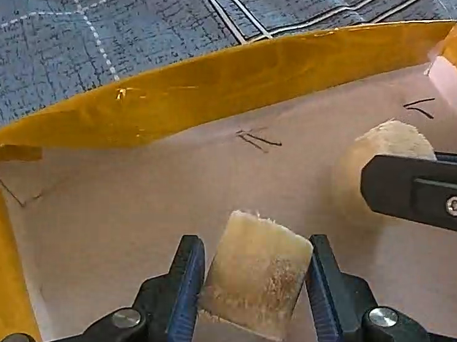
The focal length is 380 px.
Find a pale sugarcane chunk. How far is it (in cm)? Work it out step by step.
Location: (257, 269)
Edge pixels: (213, 259), (300, 290)
Size in the image = √((300 - 213)² + (290 - 259)²) = 92 px
Real size ≈ 2.6 cm
Distance = focal length × real size / size in the image = 380 × 2.6 / 92 = 10.7 cm
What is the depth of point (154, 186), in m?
0.147
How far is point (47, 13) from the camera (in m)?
0.181
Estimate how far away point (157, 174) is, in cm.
14.8
